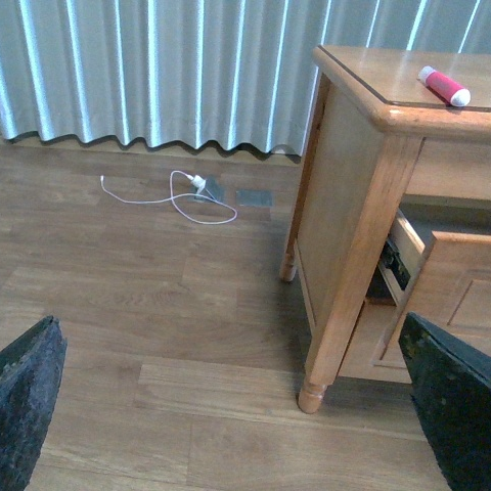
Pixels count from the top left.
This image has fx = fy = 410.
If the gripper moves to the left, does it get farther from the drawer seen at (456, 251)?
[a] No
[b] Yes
[b] Yes
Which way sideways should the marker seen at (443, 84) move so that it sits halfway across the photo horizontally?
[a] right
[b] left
[b] left
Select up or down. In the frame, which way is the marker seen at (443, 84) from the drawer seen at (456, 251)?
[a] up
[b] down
[a] up
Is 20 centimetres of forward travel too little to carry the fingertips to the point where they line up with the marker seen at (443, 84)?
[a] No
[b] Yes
[b] Yes
